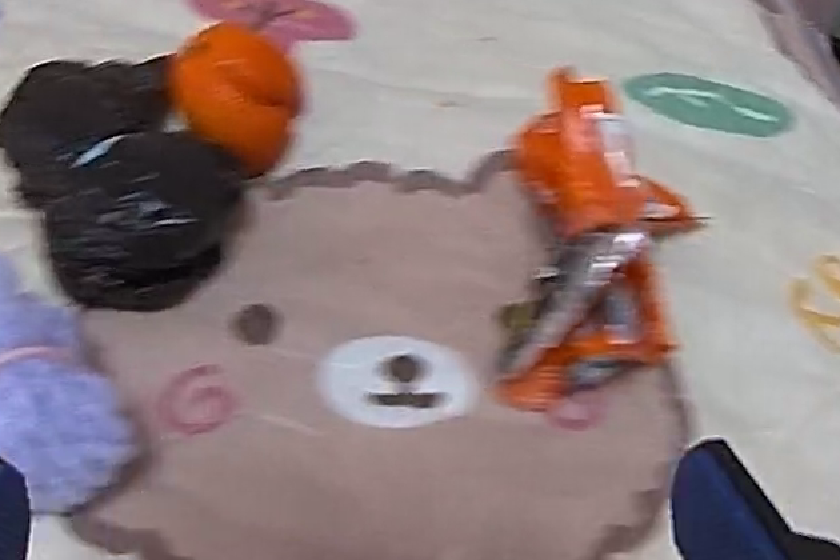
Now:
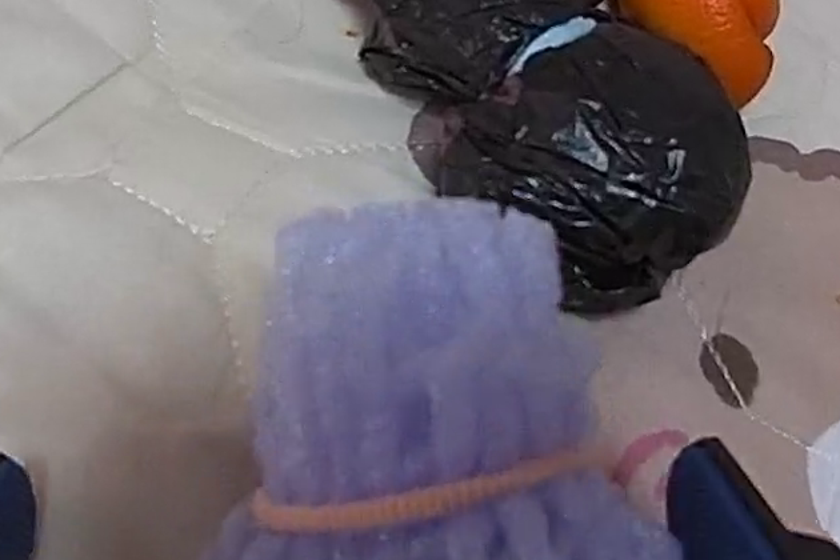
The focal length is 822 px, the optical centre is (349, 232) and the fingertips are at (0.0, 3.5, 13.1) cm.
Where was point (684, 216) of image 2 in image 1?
[167, 236]
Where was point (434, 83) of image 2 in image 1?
[41, 199]
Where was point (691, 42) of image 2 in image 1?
[203, 127]
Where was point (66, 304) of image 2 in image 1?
out of view
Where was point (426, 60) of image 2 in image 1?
[37, 187]
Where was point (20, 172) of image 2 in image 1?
out of view
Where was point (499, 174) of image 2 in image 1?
[58, 240]
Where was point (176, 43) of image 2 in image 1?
out of view
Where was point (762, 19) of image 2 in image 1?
[274, 92]
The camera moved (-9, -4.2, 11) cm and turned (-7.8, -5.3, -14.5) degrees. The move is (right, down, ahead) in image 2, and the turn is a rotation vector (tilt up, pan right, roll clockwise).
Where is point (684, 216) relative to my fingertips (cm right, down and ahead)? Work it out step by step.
In image 1: (167, 236)
Lens distortion: noticeable, but triangulation still works here
Corrected for the turn = (167, 236) rotated by (7.8, 5.3, 14.5) degrees = (262, 89)
Shift in x = 262 - 684 = -422 px
Pixels from centre = 262 - 349 = -87 px
Depth = (focal length * move right - pixels from centre * move ahead) / shift = (822 * (-9) - (-87) * 11) / (-422) = (-7398 - (-957)) / (-422) = -6441 / (-422) = 15.3 cm
Right of the camera ≈ 6.6 cm
Down from the camera ≈ -0.3 cm
Offset = (right, down, depth) - fingertips = (6.6, -0.3, 15.3) - (0.0, 3.5, 13.1) = (6.6, -3.8, 2.2) cm
Between the fingers? no
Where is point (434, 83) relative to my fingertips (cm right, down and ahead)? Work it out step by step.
In image 1: (41, 199)
Lens distortion: too large to triangulate
Depth by eye ≈ 17.2 cm
Right of the camera = (x - centre x) * depth / focal length = (434 - 349) * 17.2 / 822 = 1.8 cm
Down from the camera = (y - centre y) * depth / focal length = (83 - 232) * 17.2 / 822 = -3.1 cm
Offset = (right, down, depth) - fingertips = (1.8, -3.1, 17.2) - (0.0, 3.5, 13.1) = (1.8, -6.6, 4.1) cm
Between the fingers? no
